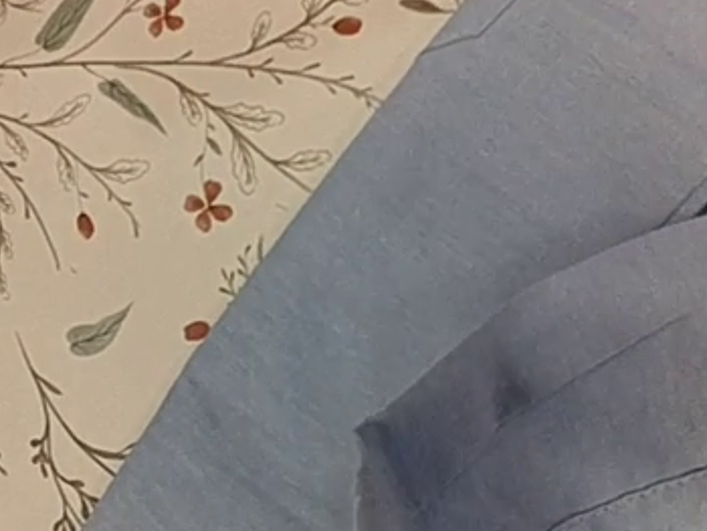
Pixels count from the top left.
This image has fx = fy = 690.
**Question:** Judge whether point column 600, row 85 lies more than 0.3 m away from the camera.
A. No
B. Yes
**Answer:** A.

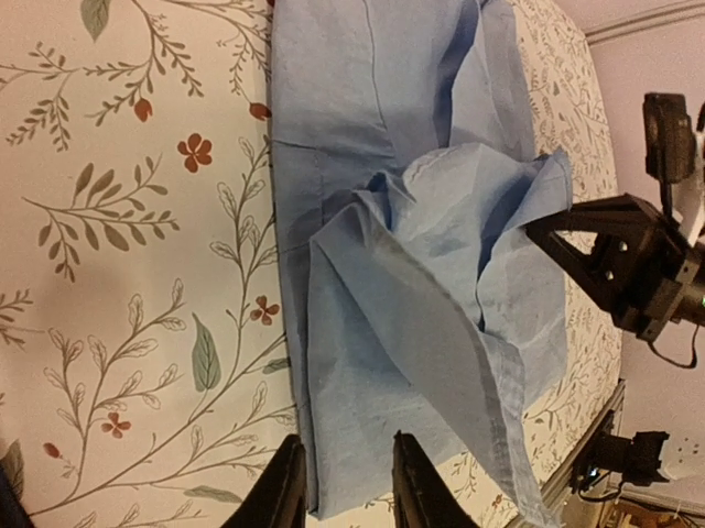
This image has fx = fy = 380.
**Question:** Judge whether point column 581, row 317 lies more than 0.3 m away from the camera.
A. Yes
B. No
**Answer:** A.

